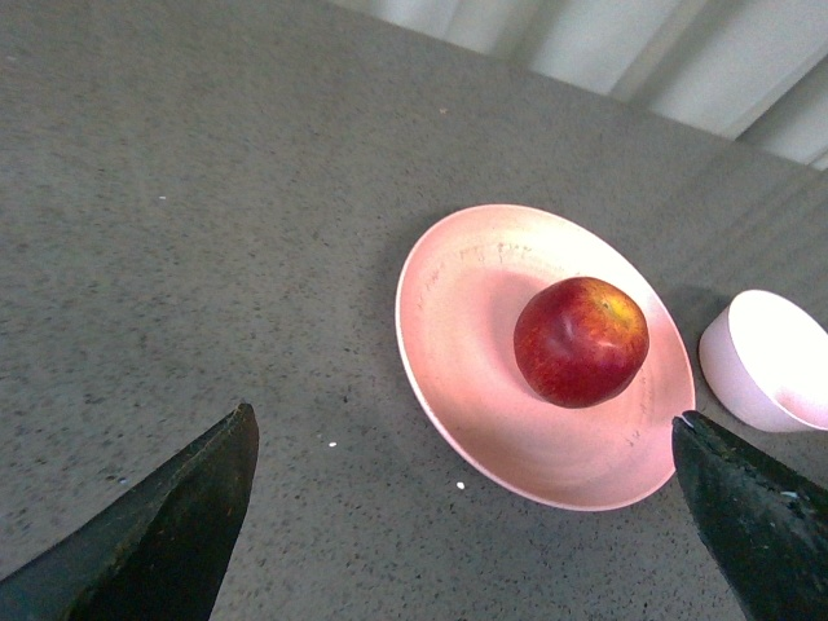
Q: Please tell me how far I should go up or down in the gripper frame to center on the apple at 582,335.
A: down 9.1 centimetres
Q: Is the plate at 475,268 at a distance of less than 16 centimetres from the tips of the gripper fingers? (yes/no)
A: no
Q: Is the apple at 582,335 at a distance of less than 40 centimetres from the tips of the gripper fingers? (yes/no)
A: yes
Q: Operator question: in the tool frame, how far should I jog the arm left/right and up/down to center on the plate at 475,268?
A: right 3.8 centimetres, then down 9.1 centimetres
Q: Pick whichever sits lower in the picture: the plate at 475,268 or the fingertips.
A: the fingertips
